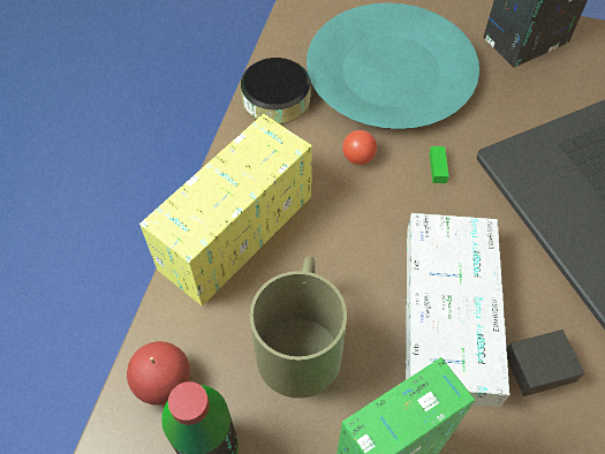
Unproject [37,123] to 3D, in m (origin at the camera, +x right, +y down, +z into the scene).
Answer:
(-0.786, -0.306, 2.052)

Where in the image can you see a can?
(275,90)

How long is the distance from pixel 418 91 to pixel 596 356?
0.381 m

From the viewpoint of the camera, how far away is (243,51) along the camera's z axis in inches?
86.97

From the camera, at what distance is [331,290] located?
62.2 centimetres

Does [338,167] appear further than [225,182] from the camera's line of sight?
Yes

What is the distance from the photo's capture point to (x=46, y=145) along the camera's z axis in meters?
2.009

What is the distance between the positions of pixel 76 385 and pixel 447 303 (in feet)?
3.953

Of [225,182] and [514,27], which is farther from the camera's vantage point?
[514,27]

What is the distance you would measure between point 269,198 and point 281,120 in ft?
0.560

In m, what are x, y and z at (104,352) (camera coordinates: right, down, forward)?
(-0.482, 0.304, 1.672)

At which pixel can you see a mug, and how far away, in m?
(299,330), 0.700 m

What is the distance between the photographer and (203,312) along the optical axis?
715 mm

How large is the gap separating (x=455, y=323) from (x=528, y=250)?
14.7 cm

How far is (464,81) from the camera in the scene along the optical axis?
0.865 metres

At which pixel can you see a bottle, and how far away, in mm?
(201, 429), 535 mm

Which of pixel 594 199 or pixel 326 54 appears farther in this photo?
pixel 326 54

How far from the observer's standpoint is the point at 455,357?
64.9 centimetres

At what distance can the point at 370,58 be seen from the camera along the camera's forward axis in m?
0.902

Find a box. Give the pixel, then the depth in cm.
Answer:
(456,302), 68.0 cm

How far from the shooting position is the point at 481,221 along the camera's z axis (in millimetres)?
729
